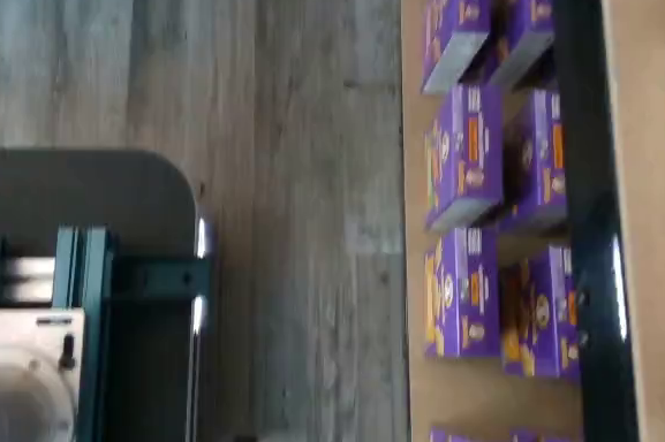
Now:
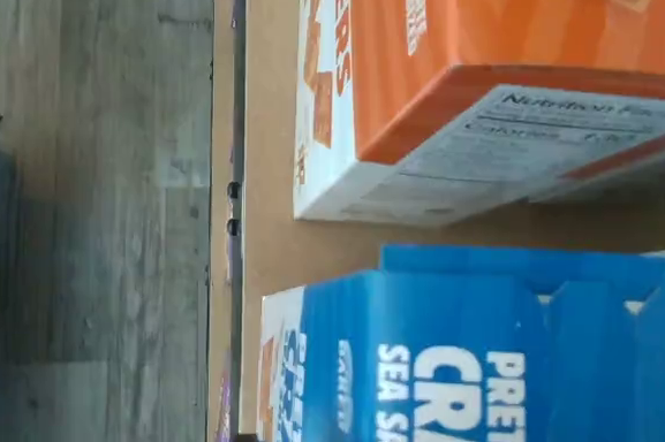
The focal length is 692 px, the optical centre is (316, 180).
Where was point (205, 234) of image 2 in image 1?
[397, 302]
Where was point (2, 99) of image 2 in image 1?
[204, 169]
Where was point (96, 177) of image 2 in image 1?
[290, 244]
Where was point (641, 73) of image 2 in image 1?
out of view
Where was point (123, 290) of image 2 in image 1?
[319, 358]
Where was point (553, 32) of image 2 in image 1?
out of view
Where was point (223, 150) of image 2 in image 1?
[418, 217]
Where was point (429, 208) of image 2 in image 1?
out of view
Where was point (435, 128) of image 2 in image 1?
out of view
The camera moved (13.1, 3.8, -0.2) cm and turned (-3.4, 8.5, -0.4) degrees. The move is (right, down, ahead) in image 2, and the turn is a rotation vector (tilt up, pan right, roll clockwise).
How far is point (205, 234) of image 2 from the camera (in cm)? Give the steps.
Same point in image 1: (397, 302)
Lens distortion: small
Corrected for the turn = (397, 302) rotated by (3.4, -8.5, 0.4) degrees = (293, 260)
Shift in x = 293 − 205 = 88 px
Pixels from centre = 293 − 316 = -23 px
Depth = (focal length × move right − pixels from centre × move ahead) / shift = (692 × 13.1 − (-23) × (-0.2)) / 88 = (9065.2 − 4.6) / 88 = 9060.6 / 88 = 103.0 cm
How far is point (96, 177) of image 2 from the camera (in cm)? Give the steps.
Same point in image 1: (290, 244)
Lens distortion: small
Corrected for the turn = (290, 244) rotated by (3.4, -8.5, 0.4) degrees = (186, 203)
Shift in x = 186 − 96 = 90 px
Pixels from centre = 186 − 316 = -130 px
Depth = (focal length × move right − pixels from centre × move ahead) / shift = (692 × 13.1 − (-130) × (-0.2)) / 90 = (9065.2 − 26) / 90 = 9039.2 / 90 = 100.4 cm
